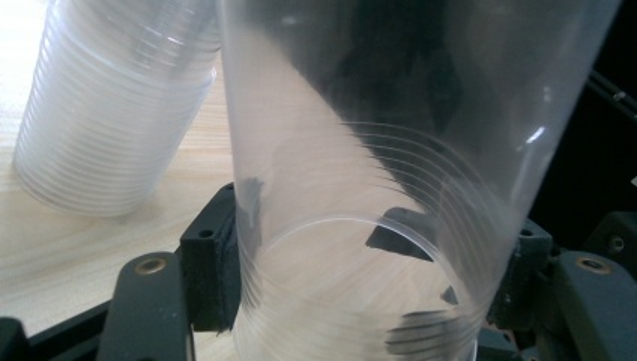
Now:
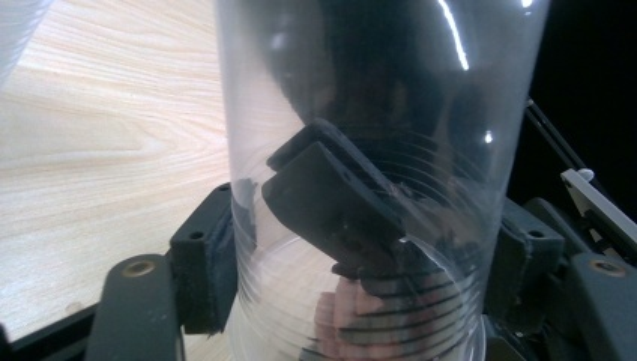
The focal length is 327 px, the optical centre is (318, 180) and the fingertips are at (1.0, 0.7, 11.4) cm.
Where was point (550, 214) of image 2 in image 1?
[626, 227]
